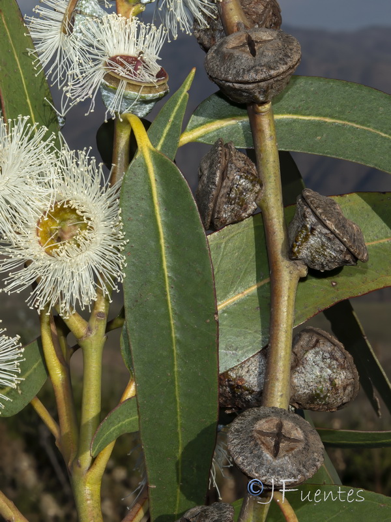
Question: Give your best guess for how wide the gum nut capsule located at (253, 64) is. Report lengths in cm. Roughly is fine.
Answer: 2 centimeters.

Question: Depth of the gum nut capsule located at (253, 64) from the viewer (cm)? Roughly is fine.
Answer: 18 centimeters.

